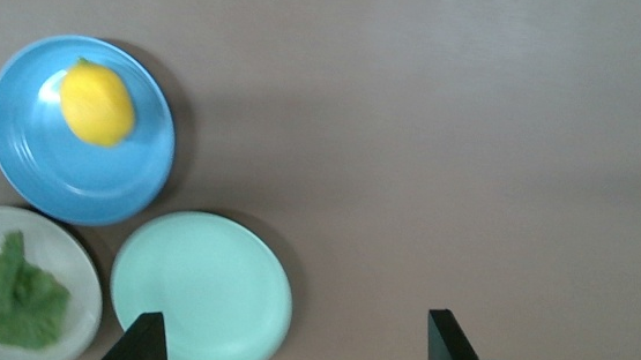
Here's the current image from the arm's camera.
Prompt: Compared with the jaws, is the lemon near (x=97, y=103) on the left or the right?
Response: Left.

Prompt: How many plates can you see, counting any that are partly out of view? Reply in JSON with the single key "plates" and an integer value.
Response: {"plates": 3}

Prompt: how much up/down does the arm need to go, in the gripper's frame, to face the lemon near (x=97, y=103) straight on
Report lengths in centimeters.
Response: Up by 8 cm.

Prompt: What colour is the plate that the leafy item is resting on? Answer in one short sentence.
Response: The plate under the leafy item is white.

Prompt: depth of the lemon near (x=97, y=103)
Report lengths in centimeters.
Response: 42 cm.

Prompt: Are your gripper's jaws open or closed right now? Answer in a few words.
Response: They are open.

